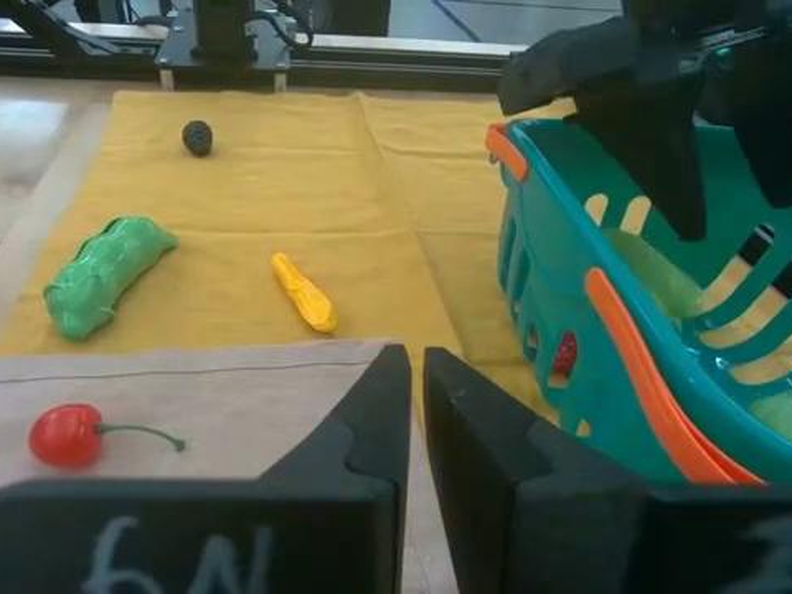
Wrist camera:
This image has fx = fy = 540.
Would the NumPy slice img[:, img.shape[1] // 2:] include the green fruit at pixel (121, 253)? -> No
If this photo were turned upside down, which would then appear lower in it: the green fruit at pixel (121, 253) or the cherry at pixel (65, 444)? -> The green fruit
